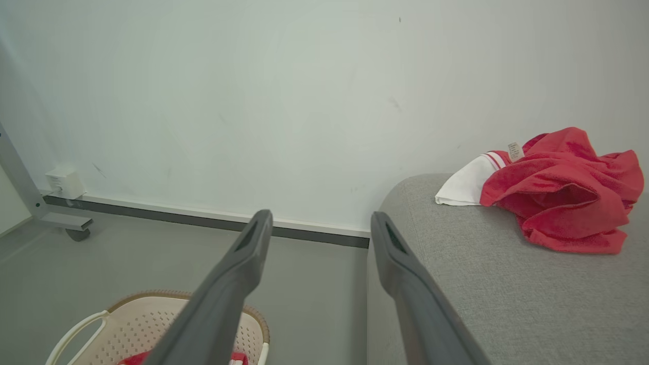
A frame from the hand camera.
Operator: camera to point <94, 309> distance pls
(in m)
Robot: around 0.559 m
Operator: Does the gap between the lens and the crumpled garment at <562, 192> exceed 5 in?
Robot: yes
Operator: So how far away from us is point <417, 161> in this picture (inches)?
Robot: around 24.9 in
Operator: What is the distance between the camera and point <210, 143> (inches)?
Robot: around 27.6 in
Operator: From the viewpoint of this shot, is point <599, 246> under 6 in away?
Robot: no
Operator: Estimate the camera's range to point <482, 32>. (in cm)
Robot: around 49.1 cm
